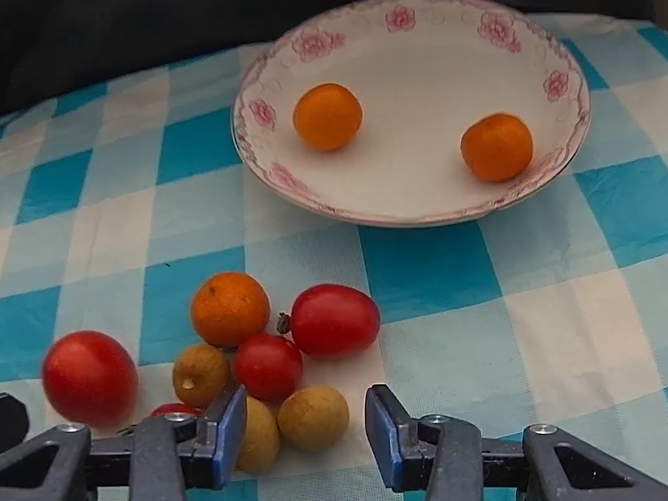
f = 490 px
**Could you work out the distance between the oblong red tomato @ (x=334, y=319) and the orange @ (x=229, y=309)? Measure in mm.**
43 mm

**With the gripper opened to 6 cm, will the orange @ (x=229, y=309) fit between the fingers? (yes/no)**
Yes

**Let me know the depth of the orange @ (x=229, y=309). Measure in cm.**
19.5 cm

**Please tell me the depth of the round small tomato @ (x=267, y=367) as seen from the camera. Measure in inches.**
7.3 in

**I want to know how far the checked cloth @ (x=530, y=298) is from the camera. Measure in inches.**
7.5 in

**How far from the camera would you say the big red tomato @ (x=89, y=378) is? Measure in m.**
0.185 m

